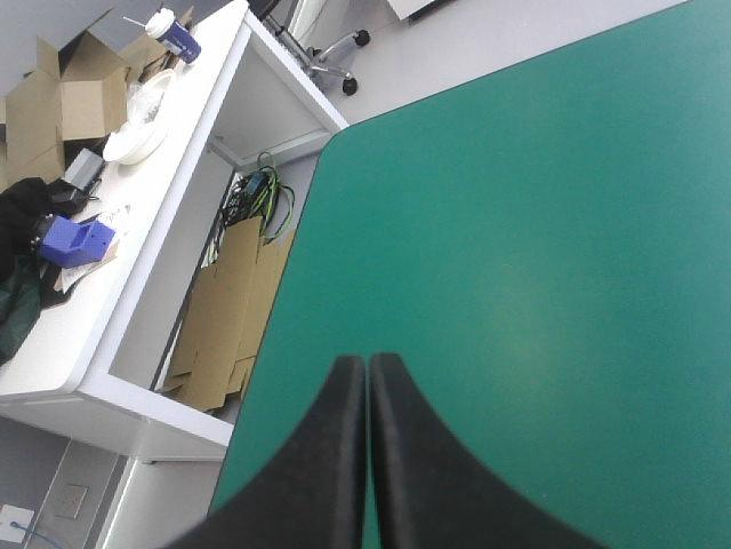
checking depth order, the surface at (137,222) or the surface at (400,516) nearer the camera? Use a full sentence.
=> For the surface at (137,222) versus the surface at (400,516), closer to the camera is the surface at (400,516).
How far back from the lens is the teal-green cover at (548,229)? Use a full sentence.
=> The teal-green cover at (548,229) has a depth from the camera of 33.3 centimetres.
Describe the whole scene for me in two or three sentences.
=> A large, empty green surface fills most of the view, with two dark gripper fingers reaching in from the bottom edge. To the left is a white table holding an open cardboard box, a white bowl, a cup, a blue object and some dark fabric. Under that table are flattened cardboard and a bundle of cables.
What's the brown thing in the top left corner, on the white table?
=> An open cardboard box
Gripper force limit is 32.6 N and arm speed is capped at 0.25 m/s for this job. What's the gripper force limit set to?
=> 32.6 N
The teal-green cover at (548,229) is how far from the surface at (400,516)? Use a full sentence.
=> From the surface at (400,516) to the teal-green cover at (548,229) it is 29.2 centimetres.
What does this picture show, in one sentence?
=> A tilted wrist-camera view of a bare green tabletop beside a cluttered white table, with dark gripper fingers at the bottom.
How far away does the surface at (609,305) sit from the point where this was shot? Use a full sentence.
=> The surface at (609,305) lies at roughly 28.7 centimetres from the camera.
